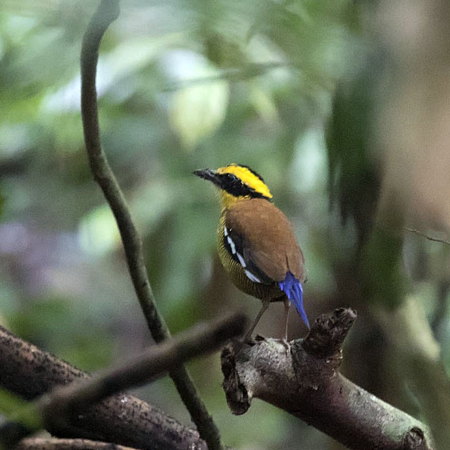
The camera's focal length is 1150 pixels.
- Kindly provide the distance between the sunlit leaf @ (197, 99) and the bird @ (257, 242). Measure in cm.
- As the crow flies, the sunlit leaf @ (197, 99) to the bird @ (257, 242) is 33.0 centimetres.
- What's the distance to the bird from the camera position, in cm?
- Relative to the camera, the bird sits at a depth of 103.4 centimetres.
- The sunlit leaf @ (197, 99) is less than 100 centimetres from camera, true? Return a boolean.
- False
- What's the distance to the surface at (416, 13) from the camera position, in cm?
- The surface at (416, 13) has a depth from the camera of 53.0 centimetres.
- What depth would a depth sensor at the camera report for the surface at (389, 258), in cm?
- Measured from the camera, the surface at (389, 258) is 58.1 centimetres away.
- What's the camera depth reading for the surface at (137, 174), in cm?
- Measured from the camera, the surface at (137, 174) is 171.4 centimetres away.
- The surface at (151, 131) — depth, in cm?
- Looking through the camera, the surface at (151, 131) is about 153.9 centimetres away.
